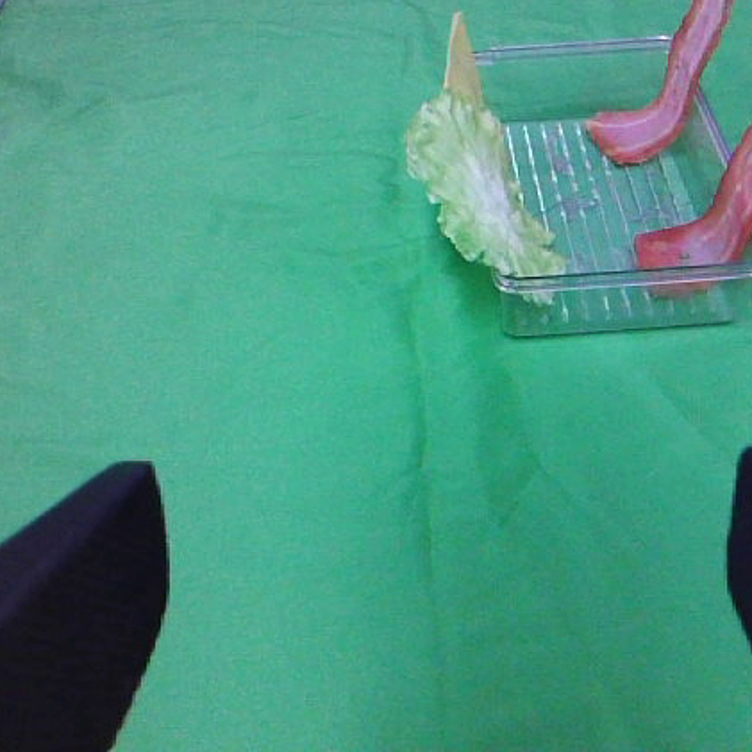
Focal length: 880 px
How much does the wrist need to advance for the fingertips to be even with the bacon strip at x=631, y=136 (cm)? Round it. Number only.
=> 43
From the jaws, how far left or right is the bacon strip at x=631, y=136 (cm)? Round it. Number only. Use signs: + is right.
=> 12
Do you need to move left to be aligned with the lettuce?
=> No.
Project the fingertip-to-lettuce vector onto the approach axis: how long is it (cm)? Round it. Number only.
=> 33
